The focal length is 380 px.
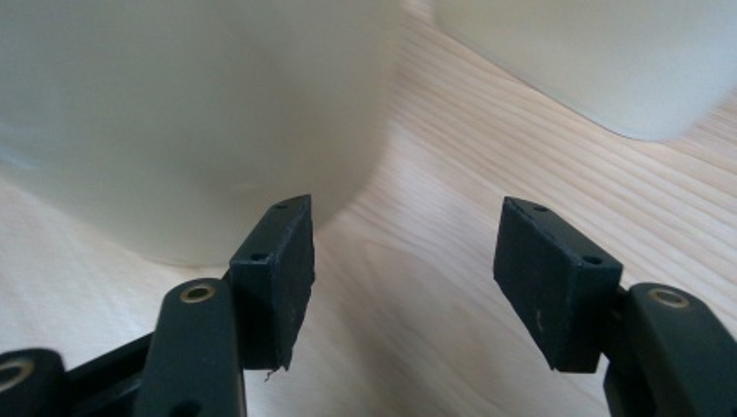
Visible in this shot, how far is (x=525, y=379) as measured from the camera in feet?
0.39

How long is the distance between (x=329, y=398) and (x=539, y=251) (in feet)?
0.27

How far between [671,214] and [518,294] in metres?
0.10

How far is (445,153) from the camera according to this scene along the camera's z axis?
0.540 feet

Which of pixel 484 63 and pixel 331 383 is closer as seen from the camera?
pixel 331 383

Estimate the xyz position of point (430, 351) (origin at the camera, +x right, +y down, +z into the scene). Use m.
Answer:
(0.020, 0.047, 0.124)

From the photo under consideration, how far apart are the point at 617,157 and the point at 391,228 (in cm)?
10.2

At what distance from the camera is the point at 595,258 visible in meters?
0.07

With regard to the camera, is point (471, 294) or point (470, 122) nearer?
point (471, 294)

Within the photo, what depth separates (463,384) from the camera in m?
0.12

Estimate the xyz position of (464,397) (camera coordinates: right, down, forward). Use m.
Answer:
(0.030, 0.058, 0.116)

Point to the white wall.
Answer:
[192, 112]

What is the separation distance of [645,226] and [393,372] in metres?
0.11

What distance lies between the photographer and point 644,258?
0.14 meters

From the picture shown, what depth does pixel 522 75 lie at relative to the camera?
0.605ft

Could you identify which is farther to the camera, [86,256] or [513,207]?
[86,256]

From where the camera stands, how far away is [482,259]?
0.456ft

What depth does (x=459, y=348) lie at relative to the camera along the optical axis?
12.4cm
